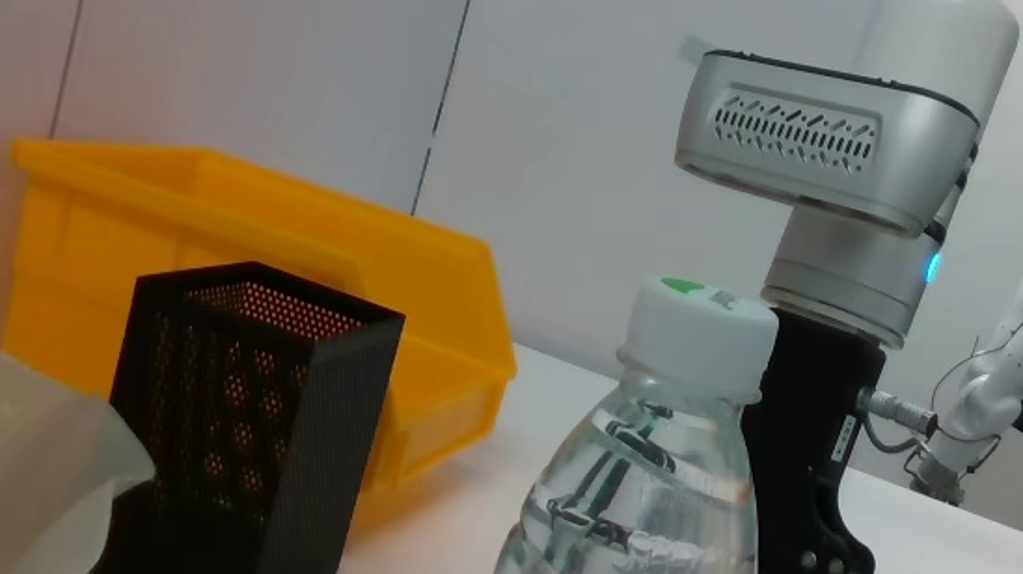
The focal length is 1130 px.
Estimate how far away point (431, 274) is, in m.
0.60
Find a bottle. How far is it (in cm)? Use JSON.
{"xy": [627, 565], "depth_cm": 23.2}
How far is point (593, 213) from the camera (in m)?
0.90
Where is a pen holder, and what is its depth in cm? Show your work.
Pixel: (250, 384)
Edges: (125, 420), (361, 481)
Apparent span = sqrt((361 - 125)^2 + (481 - 420)^2) = 244 px
Actual span: about 9.1 cm
Depth = focal length * actual span / apparent span = 1130 * 9.1 / 244 = 42.1 cm
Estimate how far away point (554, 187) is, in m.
0.90
